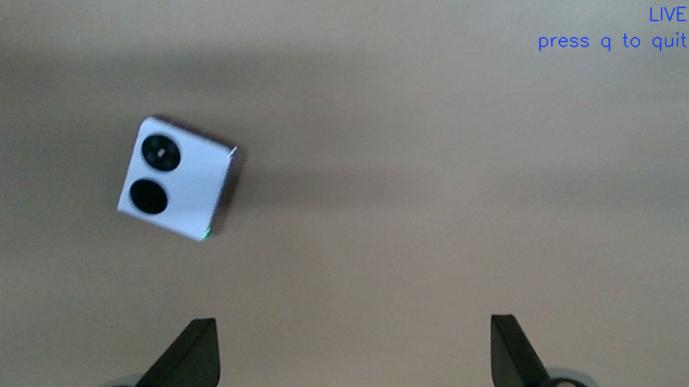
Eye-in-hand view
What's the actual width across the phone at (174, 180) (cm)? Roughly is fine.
8
